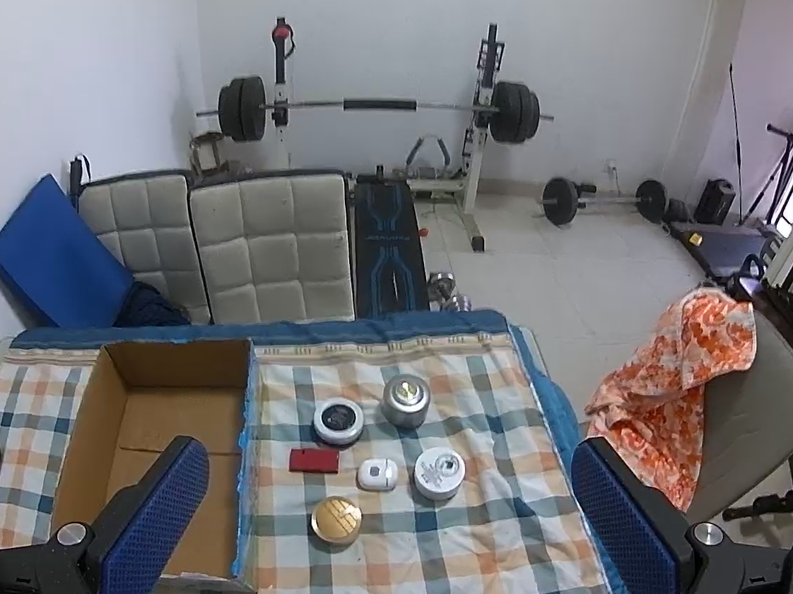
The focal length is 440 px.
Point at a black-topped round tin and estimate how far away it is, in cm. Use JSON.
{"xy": [338, 423], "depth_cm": 62.3}
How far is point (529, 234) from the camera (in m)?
2.344
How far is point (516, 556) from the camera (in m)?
0.495
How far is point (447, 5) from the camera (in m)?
1.743
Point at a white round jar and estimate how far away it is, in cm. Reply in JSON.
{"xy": [439, 472], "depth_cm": 56.2}
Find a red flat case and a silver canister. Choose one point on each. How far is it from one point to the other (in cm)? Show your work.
Red flat case: pixel (314, 460), depth ~ 59.4 cm
Silver canister: pixel (406, 400), depth ~ 63.3 cm
Offset across the image ~ 15.6 cm
Depth offset = 63.3 - 59.4 = 3.9 cm
Total distance = sqrt(offset across the image**2 + depth offset**2) = sqrt(15.6**2 + 3.9**2) = 16.1 cm
